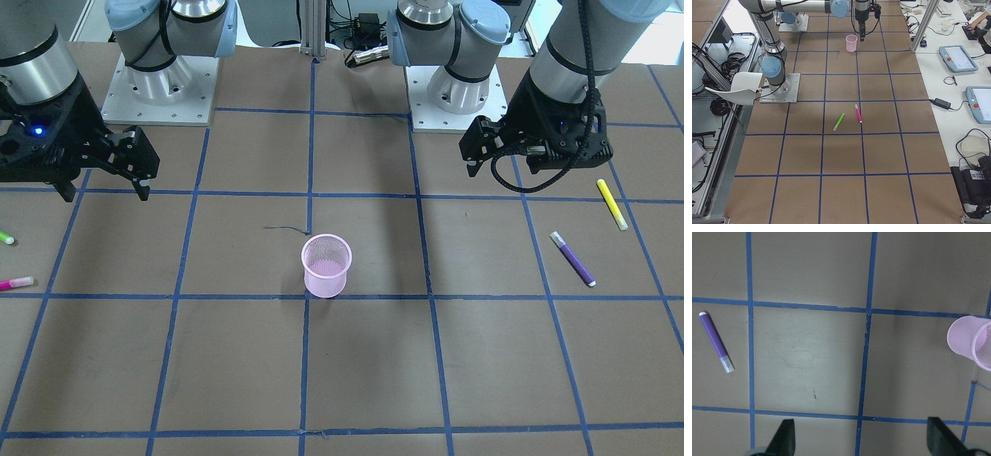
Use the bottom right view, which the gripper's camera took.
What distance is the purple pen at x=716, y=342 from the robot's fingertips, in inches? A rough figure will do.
About 16 in
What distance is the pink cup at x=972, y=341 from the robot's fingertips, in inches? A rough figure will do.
About 11 in
